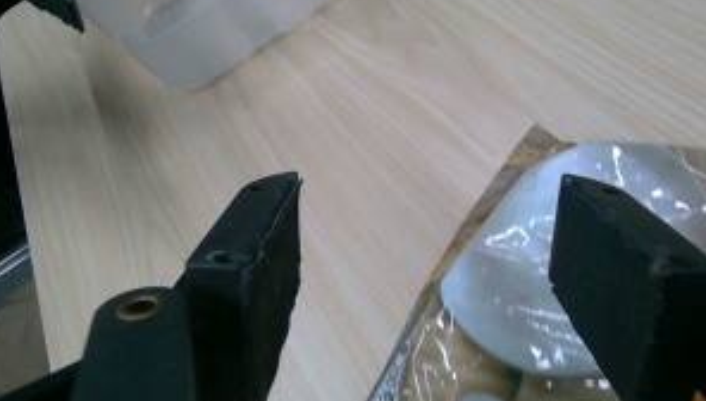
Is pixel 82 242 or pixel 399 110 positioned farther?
pixel 82 242

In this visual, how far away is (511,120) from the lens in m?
0.25

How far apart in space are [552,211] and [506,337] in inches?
1.75

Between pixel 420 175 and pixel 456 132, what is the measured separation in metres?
0.03

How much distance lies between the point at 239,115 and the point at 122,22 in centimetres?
14.5

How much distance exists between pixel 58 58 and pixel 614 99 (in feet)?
1.35

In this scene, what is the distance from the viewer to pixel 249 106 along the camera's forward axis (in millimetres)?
315

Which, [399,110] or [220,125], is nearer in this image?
[399,110]

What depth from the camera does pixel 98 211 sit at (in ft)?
1.02

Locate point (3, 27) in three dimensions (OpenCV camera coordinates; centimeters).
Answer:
(-32.6, -16.2, 48.9)

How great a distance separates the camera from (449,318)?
0.578 ft

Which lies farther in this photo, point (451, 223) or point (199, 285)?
point (451, 223)

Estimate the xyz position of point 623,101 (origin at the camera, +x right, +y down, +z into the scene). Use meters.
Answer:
(0.124, -0.045, 0.230)

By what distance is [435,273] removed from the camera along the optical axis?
212 millimetres

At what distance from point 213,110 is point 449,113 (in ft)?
0.49

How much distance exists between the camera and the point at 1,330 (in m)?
0.40

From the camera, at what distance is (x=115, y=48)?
40.1 cm

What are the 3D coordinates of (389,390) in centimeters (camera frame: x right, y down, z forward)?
(1.3, 6.4, 17.8)

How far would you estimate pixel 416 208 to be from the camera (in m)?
0.24

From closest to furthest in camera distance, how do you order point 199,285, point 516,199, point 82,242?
1. point 199,285
2. point 516,199
3. point 82,242

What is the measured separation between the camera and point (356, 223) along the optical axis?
245mm

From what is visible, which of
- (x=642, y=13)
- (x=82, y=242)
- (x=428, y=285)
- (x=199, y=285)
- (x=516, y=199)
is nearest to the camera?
(x=199, y=285)

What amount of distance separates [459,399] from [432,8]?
0.754 ft
